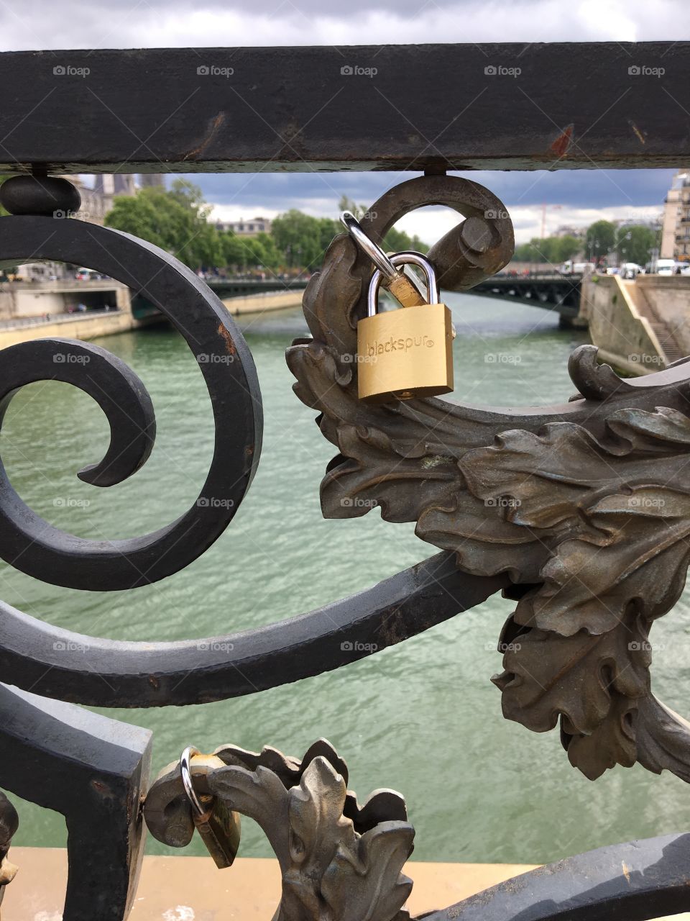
I'd like the distance from the camera to the brass padlock at column 405, row 345. Give it in mm. Digits only.
Answer:
632
Report the depth value at the padlock shackle at column 369, row 246. Give it in mm. Digits only.
Answer:
632
Quick one: depth of point column 496, row 738, in mm? Digits only.
Answer:
720
distance from camera to point column 40, row 116, in mm? Digits only.
Answer:
632
Less than 1300 millimetres between the lens and point column 141, row 747? Return a boolean.
Answer:
true
